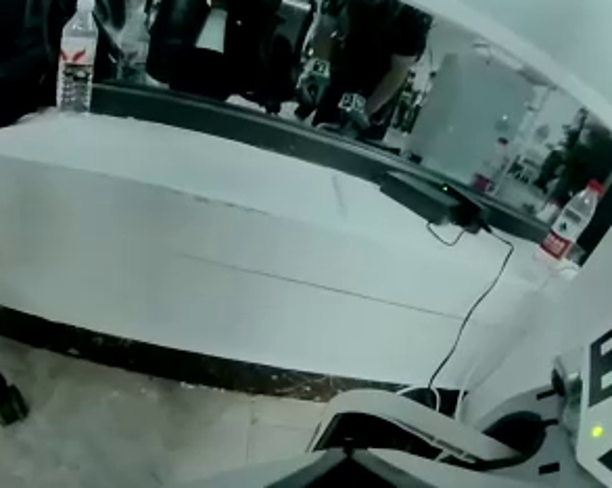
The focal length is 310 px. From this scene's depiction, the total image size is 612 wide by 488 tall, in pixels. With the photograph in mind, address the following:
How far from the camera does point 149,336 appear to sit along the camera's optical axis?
0.512m

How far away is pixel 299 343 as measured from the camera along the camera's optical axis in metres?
0.515

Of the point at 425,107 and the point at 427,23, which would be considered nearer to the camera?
the point at 427,23

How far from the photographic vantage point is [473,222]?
561 millimetres

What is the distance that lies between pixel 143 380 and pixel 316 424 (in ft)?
1.146

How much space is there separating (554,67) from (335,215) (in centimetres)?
68.5

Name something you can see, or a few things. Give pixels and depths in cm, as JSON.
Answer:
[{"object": "bin", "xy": [402, 432], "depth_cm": 18.7}]

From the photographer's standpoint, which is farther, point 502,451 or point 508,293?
point 508,293

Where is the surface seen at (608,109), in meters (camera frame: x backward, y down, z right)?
(-0.615, -0.408, 0.787)

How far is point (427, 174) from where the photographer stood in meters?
0.734

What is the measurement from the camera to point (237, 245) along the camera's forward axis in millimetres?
430

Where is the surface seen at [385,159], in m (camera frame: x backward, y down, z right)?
(-0.695, -0.193, 0.173)

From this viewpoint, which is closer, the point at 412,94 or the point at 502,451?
the point at 502,451

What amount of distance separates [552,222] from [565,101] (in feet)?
1.327

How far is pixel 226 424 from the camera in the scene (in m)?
0.513

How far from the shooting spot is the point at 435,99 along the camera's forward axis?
78.5cm

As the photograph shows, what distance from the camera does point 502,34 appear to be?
57.7 cm

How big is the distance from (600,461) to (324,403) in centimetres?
57.9
